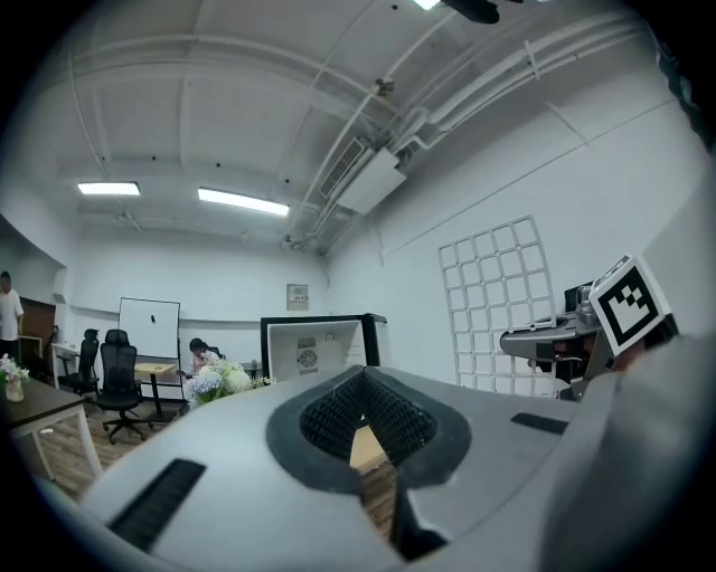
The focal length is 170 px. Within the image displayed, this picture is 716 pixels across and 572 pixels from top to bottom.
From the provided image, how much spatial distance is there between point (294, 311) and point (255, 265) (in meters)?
1.191

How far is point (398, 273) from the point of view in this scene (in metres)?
2.161

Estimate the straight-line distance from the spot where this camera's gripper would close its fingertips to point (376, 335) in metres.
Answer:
0.620

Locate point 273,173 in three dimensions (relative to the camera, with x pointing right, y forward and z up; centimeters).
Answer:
(-128.3, 208.0, 162.9)

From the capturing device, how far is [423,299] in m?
1.841

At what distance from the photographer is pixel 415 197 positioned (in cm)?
201.2

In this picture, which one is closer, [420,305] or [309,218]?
[420,305]

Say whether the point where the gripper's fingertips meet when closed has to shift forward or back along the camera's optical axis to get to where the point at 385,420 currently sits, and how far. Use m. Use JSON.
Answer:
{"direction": "back", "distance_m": 0.031}

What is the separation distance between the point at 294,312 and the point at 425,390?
134.10 inches

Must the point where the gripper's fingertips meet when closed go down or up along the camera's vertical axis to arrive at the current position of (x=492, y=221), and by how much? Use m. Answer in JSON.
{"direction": "up", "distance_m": 0.635}

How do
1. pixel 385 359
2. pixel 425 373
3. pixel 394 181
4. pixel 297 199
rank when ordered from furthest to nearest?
1. pixel 297 199
2. pixel 394 181
3. pixel 425 373
4. pixel 385 359

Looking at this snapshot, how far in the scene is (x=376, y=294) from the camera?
8.058 feet

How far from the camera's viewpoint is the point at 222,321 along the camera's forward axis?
95.70 inches

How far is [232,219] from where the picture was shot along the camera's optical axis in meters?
2.502

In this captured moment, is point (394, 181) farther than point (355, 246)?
No

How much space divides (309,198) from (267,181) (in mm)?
710

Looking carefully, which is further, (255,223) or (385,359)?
(255,223)

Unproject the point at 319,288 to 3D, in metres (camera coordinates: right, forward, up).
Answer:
(-0.895, 3.629, -0.118)

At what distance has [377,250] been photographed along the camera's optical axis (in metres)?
2.472

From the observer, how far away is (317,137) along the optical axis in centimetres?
173.4

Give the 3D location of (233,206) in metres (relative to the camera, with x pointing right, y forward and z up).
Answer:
(-2.106, 2.268, 1.287)

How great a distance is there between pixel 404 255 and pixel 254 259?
2789 millimetres

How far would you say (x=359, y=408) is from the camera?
9.4 cm

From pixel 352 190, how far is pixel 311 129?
96.1cm

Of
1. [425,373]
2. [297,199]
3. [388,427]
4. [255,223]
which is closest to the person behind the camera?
[388,427]

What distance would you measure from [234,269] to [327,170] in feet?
7.883

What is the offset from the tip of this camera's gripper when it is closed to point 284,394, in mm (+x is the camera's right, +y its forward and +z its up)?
(-44, -41, 0)
